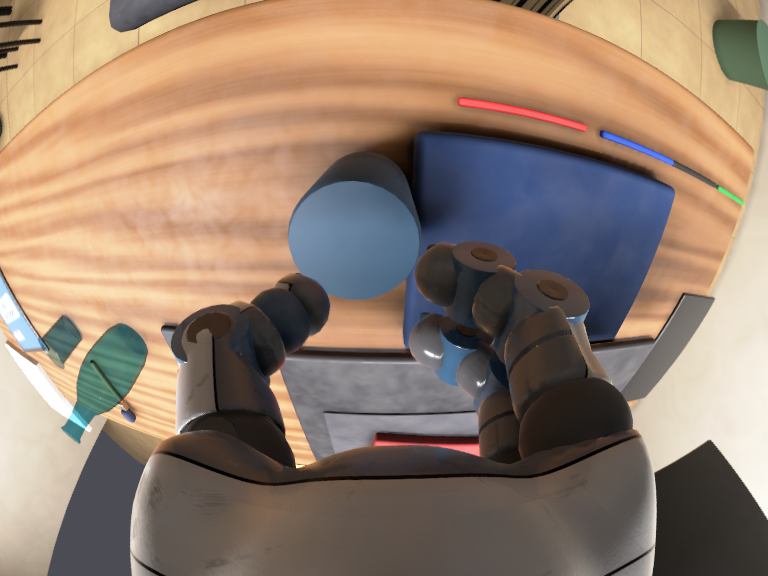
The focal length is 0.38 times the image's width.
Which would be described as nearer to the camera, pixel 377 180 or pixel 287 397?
pixel 377 180

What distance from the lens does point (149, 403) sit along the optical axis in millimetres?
491

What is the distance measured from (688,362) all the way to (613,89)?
269.8 cm

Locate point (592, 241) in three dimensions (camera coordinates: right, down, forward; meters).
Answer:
(0.204, -0.046, 0.236)

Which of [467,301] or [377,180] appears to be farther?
[377,180]

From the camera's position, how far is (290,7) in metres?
0.154

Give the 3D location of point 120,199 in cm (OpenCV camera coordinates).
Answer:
(-31.3, -10.5, 23.9)

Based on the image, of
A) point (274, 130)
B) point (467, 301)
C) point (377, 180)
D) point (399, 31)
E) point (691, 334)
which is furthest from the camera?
point (691, 334)

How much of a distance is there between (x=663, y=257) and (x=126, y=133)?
68.5cm

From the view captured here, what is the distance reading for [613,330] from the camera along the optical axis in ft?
0.999

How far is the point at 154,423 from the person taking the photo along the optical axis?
1.816 ft

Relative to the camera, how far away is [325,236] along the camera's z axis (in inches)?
6.41

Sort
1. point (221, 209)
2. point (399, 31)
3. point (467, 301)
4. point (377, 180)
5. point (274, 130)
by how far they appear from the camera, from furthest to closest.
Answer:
point (221, 209) → point (274, 130) → point (399, 31) → point (377, 180) → point (467, 301)

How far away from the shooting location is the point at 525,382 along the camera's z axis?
0.181 feet

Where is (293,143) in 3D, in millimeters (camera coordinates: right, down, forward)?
(-78, -125, 225)

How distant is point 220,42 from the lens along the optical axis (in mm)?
164

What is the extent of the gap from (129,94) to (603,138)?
485 millimetres

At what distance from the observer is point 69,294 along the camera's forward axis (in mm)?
319

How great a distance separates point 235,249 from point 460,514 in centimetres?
31.2

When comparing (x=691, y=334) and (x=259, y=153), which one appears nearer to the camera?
(x=259, y=153)

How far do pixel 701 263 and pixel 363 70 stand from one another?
0.566m

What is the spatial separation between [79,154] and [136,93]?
0.135 meters

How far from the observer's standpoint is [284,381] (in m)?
0.378
